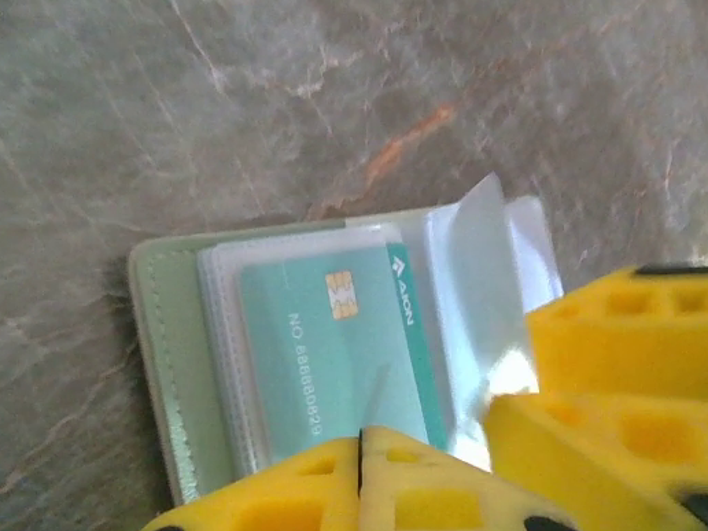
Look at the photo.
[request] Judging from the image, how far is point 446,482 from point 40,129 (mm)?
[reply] 95 mm
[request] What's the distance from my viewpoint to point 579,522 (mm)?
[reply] 84 mm
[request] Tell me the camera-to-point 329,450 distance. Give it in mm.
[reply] 83 mm
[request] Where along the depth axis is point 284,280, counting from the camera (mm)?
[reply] 120 mm
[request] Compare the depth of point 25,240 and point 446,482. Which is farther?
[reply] point 25,240
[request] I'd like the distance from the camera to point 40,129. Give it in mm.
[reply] 102 mm
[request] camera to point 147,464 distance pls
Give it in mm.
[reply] 106 mm
